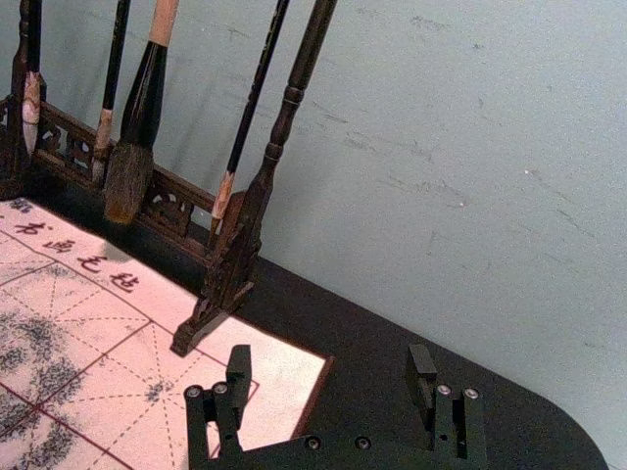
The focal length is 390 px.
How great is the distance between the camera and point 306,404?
28.7cm

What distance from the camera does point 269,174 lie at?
0.275m

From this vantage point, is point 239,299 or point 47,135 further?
point 47,135

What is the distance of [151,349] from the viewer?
28.6 centimetres

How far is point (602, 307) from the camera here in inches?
14.58

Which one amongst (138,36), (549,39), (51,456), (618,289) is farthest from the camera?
(138,36)

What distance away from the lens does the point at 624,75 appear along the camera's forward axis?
310 millimetres

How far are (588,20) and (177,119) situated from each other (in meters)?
0.396

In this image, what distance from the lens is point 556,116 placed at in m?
0.332

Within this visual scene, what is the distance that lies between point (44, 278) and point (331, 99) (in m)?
0.298

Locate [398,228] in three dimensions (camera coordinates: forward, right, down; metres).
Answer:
(0.402, 0.091, -0.007)

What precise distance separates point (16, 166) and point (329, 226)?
0.313m

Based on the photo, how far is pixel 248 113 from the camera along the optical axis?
0.844 feet

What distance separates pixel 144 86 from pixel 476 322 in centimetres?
38.1

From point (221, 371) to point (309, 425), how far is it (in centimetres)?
7.6

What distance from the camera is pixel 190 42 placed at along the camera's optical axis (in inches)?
15.94

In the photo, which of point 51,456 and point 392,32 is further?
point 392,32

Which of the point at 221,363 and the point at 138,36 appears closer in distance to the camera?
the point at 221,363

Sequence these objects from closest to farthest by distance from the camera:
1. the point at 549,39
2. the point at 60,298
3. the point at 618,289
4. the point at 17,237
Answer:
the point at 60,298 < the point at 549,39 < the point at 17,237 < the point at 618,289

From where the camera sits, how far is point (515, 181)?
35.7cm

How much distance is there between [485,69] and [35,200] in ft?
1.488

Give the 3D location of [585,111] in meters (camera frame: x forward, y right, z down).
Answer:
(0.325, 0.233, -0.106)

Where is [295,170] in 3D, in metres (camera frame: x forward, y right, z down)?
(0.414, -0.017, -0.069)
